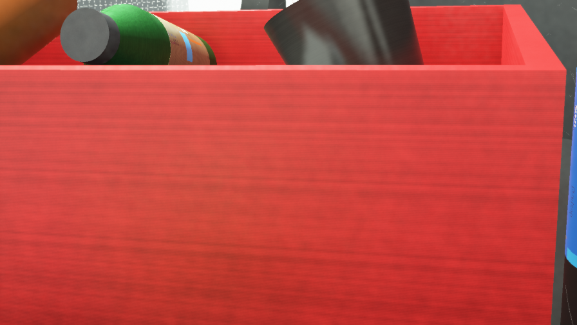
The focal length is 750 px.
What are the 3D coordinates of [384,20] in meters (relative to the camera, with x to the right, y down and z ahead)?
(0.049, -0.073, 0.388)

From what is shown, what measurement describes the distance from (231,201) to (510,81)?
0.10 m

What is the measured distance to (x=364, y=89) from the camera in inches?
9.55

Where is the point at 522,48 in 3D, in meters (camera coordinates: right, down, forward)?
(0.087, -0.042, 0.280)

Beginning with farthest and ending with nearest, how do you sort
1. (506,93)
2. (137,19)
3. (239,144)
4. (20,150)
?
(137,19) > (20,150) > (239,144) > (506,93)

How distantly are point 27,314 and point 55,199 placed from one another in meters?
0.05

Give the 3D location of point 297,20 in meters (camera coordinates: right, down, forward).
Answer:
(0.005, -0.073, 0.390)

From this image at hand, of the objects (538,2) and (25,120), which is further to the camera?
(538,2)

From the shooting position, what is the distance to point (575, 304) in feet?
0.94

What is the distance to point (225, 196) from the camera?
26.5 centimetres

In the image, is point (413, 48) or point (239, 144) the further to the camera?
point (413, 48)

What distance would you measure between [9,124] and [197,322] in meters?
0.10

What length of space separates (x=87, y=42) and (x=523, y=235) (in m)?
0.27

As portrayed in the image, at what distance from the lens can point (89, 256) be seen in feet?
0.94

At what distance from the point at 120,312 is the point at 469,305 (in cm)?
13.0

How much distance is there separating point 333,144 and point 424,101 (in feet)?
0.11

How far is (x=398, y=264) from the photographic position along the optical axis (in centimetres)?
25.5

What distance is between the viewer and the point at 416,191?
247mm

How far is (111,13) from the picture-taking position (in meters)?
0.44

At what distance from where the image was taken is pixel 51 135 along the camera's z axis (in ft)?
0.90

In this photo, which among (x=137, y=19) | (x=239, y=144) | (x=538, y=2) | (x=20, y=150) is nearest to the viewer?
(x=239, y=144)

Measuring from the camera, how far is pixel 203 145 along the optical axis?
0.26 metres
